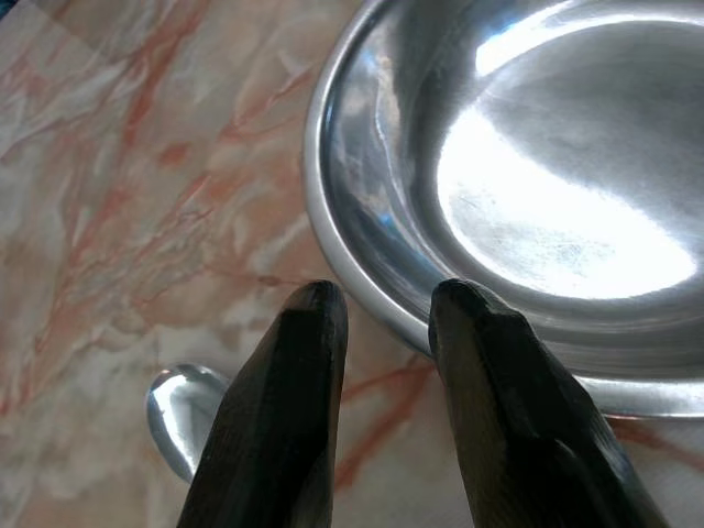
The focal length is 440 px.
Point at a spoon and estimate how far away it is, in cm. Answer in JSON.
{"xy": [184, 396], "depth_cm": 16.9}
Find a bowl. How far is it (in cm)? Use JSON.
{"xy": [509, 145], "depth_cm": 15.9}
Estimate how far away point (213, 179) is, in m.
0.244
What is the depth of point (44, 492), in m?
0.217
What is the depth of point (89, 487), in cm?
20.4
